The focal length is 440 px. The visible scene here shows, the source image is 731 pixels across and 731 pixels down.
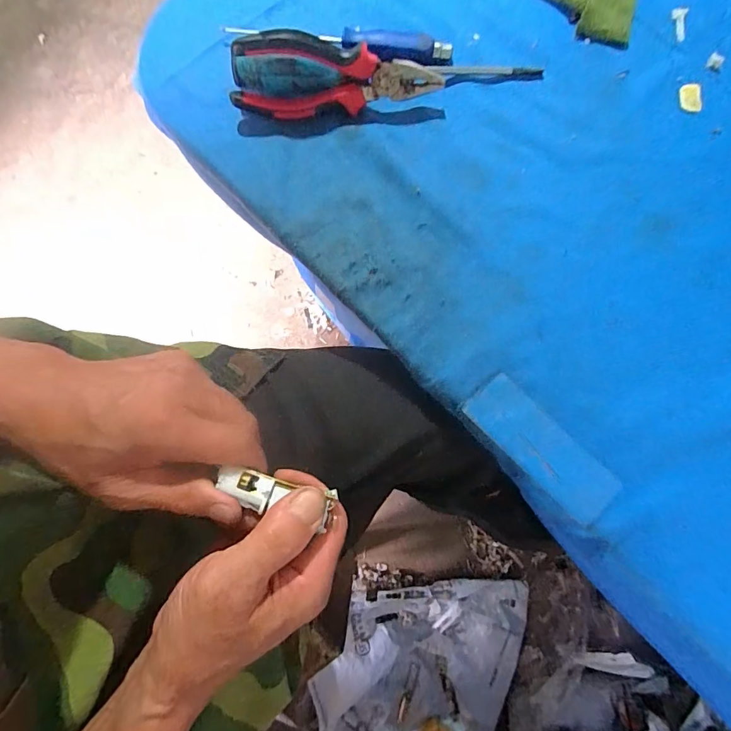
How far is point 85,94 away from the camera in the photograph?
114.5cm

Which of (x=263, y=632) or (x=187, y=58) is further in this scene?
(x=187, y=58)

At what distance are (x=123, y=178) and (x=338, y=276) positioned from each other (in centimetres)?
99.2

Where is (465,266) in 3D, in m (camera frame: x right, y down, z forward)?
(0.076, -0.076, 0.335)

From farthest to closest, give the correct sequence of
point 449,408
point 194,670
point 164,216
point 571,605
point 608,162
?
point 164,216 > point 571,605 > point 608,162 > point 449,408 > point 194,670

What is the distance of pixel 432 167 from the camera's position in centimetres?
35.3

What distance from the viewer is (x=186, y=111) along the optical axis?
0.373 meters

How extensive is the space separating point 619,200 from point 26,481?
439 millimetres

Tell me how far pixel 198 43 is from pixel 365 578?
34.45 inches

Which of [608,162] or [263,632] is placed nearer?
[263,632]

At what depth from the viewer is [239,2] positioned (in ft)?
1.269

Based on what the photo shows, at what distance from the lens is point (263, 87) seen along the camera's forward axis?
35.4 centimetres

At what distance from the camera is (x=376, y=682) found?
77.6 cm

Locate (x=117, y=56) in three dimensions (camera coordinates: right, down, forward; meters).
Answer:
(-0.639, -0.797, 1.129)

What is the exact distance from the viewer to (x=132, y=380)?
9.44 inches

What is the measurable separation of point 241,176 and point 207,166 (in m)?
0.037

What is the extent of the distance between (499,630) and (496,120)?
902 millimetres

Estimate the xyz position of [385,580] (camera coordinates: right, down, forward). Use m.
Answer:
(0.041, 0.428, 0.874)

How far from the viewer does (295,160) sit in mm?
360

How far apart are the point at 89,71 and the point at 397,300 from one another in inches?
51.46

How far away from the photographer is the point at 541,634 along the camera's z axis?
0.856 m

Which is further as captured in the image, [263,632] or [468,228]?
[468,228]

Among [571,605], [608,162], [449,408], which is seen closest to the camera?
[449,408]
